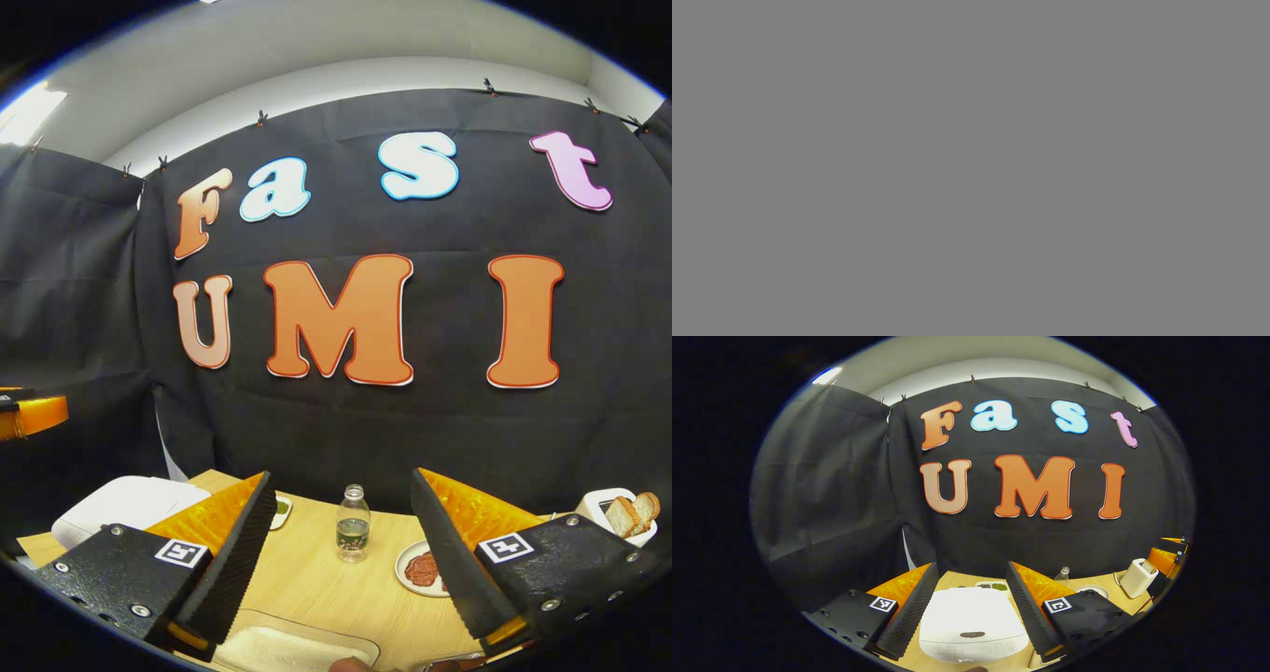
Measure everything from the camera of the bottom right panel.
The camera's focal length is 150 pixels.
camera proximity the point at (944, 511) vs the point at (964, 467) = point at (964, 467)
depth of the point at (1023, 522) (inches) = 25.9
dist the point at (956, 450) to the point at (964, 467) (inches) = 5.0
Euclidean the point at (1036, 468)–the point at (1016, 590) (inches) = 24.0
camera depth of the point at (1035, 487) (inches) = 23.8
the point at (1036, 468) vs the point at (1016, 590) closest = point at (1016, 590)
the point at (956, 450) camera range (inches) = 29.6
